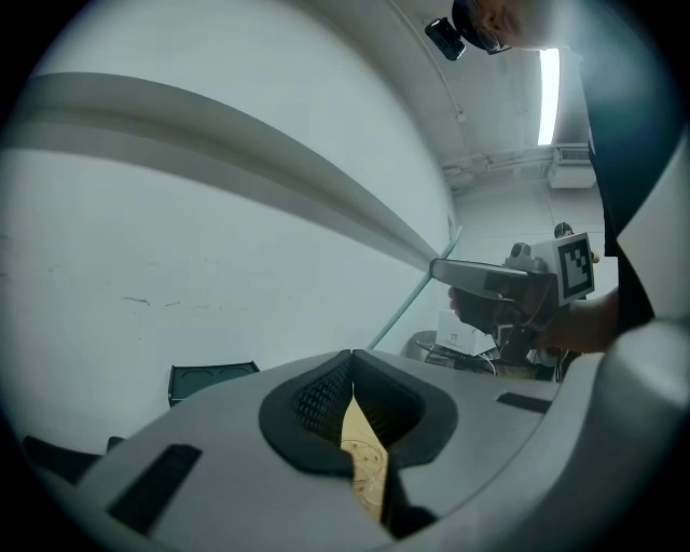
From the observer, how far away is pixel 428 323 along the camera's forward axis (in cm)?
164.9

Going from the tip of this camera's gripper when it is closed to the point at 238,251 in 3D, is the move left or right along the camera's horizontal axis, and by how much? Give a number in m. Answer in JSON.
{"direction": "left", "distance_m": 0.330}

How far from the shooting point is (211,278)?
1.233 ft

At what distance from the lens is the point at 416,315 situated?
4.594 feet

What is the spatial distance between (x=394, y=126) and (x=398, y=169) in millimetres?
434

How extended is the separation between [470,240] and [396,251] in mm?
2102

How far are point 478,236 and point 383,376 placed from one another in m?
3.10

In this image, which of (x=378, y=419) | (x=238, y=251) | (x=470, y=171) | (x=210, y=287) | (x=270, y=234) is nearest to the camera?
(x=378, y=419)

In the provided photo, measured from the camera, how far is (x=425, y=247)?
4.224 ft

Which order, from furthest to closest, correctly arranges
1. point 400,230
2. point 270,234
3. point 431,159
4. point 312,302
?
point 431,159, point 400,230, point 312,302, point 270,234

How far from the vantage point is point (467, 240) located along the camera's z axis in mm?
2339

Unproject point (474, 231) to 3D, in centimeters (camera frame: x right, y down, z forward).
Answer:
(212.9, -70.5, 226.0)

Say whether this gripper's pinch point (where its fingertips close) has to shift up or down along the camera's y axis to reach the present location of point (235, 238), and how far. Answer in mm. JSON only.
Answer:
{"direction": "up", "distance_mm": 157}

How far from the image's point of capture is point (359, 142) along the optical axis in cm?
61.6

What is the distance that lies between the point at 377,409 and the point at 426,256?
169.8 cm

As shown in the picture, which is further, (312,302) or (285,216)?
(312,302)

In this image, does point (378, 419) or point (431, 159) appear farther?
point (431, 159)

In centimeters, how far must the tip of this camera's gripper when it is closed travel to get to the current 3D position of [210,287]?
46.6

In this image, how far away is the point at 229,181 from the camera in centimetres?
39.6

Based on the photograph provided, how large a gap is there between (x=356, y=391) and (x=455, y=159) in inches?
115.27

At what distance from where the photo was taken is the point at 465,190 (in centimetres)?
235.2

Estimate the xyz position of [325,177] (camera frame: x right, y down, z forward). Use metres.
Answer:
(-0.082, -0.363, 0.559)

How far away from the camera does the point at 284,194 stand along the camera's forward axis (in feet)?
1.76

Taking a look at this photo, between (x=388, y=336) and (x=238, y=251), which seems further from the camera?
(x=388, y=336)

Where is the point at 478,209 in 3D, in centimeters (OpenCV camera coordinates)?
(222.4, -108.4, 221.9)

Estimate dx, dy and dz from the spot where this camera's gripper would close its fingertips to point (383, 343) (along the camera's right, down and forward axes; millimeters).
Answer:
(227, 399, 881)

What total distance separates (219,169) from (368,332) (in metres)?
0.97
